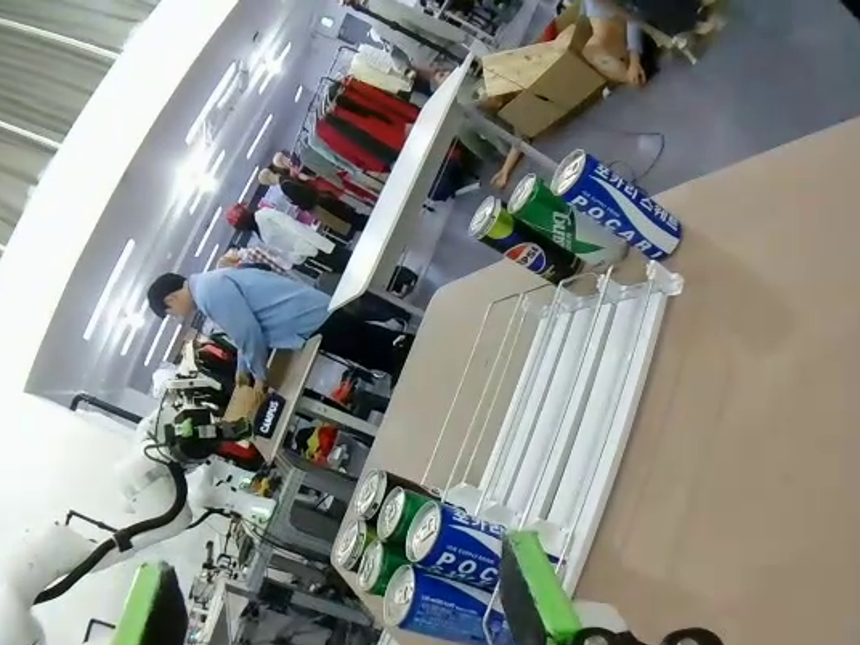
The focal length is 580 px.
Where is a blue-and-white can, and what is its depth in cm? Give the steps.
Pixel: (450, 544)
Opposite edges: (445, 577), (466, 513)
Size in pixels = sqrt((466 - 445)^2 + (577 - 513)^2) = 67 px
True size: about 5.5 cm
Distance = focal length * true size / size in pixels = 580 * 5.5 / 67 = 47.6 cm
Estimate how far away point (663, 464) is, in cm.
43.5
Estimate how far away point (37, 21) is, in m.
3.105
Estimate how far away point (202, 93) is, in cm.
412.0
